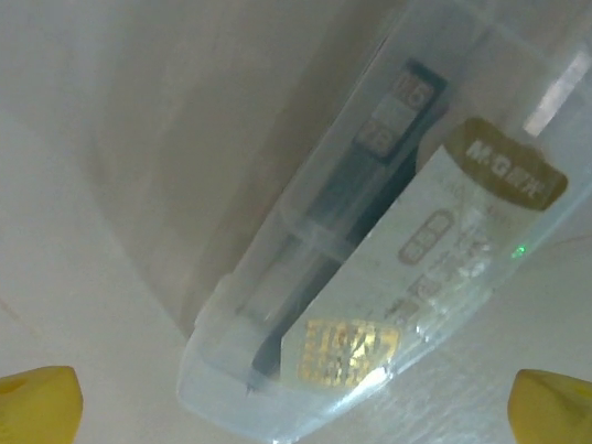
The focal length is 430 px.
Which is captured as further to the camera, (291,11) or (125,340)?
(125,340)

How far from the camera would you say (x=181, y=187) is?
0.10m

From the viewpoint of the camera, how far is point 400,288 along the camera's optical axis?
0.08 m

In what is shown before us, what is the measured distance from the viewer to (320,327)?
0.307 feet

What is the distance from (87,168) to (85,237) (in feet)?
0.07

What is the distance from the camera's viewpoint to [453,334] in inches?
4.34

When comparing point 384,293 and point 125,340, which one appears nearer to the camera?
point 384,293

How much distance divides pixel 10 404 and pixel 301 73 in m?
0.08

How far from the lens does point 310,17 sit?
0.261 feet

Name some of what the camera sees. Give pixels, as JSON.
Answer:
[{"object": "small clear hard-plastic oblong case", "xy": [380, 269]}]

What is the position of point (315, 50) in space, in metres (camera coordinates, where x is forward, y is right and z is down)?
(0.082, 0.004, -0.032)

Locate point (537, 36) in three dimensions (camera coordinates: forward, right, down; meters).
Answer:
(0.076, 0.042, -0.032)

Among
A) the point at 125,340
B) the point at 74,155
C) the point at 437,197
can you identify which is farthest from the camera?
the point at 125,340

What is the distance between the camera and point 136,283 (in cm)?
11.8

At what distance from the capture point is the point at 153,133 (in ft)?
0.31

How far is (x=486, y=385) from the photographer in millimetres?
118

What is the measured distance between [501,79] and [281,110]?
4.1 cm

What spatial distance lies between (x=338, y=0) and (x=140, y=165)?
0.06 m
